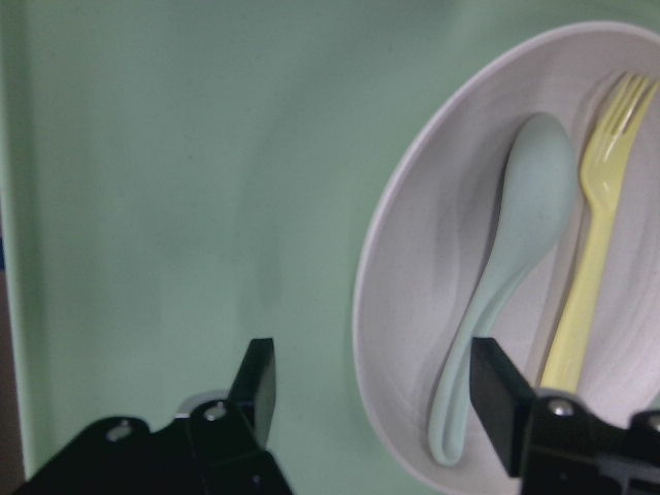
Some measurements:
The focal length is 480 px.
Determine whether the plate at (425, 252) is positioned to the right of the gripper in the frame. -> Yes.
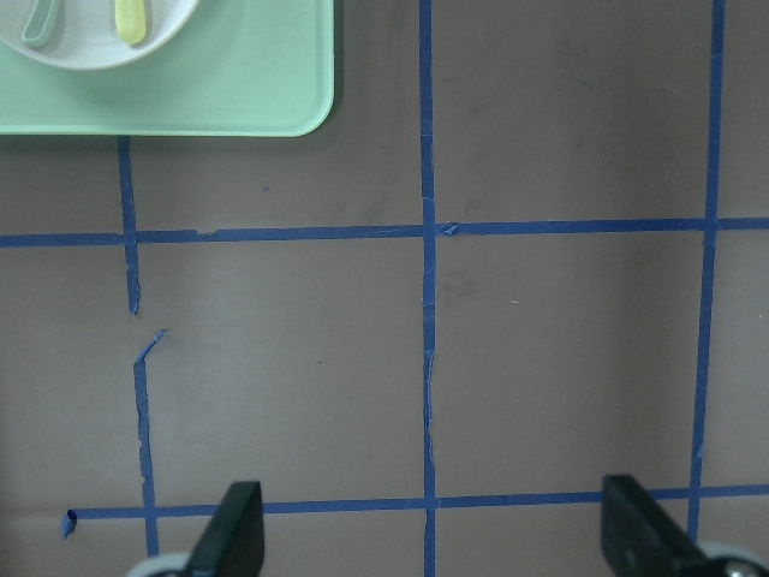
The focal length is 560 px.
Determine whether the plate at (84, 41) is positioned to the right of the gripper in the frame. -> No.
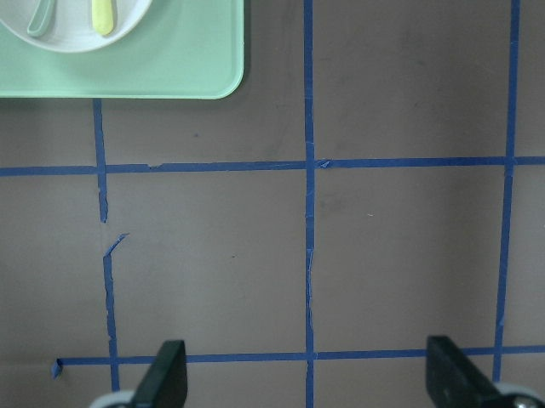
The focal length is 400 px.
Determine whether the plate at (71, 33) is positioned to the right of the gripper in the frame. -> No.
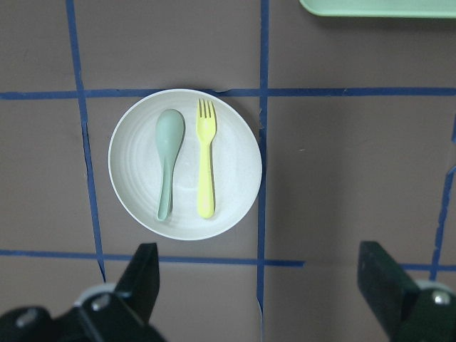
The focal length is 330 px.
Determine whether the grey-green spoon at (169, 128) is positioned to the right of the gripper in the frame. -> No.
